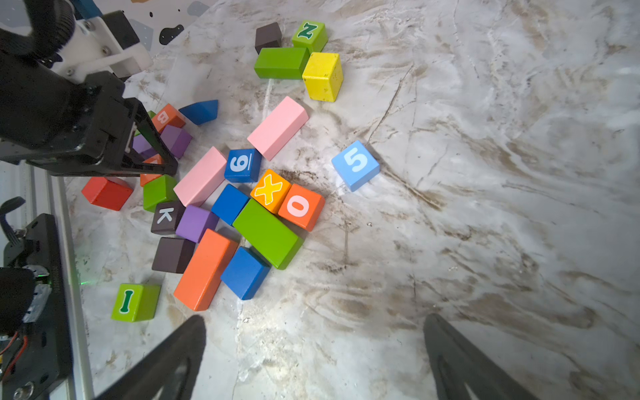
Check whether the width of the yellow block at (323, 78) is under 2.1cm. (Y/N)
Answer:
N
How far off is the yellow block at (323, 78) from the long green block at (265, 232)?
Answer:
Around 14.0cm, point to point.
Wider than 7cm? I mean the long green block at (265, 232). (Y/N)
Answer:
N
Determine the length of the long green block at (265, 232).
Answer:
Roughly 6.1cm.
